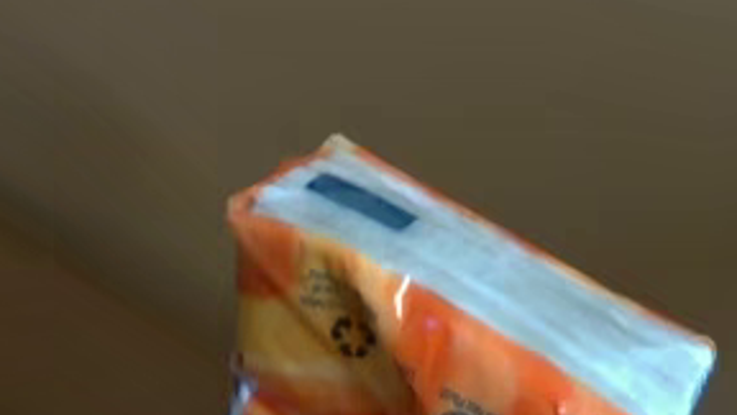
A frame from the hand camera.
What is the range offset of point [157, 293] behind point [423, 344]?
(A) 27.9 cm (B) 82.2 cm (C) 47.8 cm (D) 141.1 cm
(A)
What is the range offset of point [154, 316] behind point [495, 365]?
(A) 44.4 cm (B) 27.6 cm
(B)
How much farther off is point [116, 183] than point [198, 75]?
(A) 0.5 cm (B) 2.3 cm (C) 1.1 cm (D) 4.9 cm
(D)
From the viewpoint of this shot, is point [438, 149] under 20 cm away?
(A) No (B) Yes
(A)
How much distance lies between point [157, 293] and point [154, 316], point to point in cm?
1.1 cm
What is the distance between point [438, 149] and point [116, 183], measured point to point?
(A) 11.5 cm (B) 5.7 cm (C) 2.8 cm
(A)
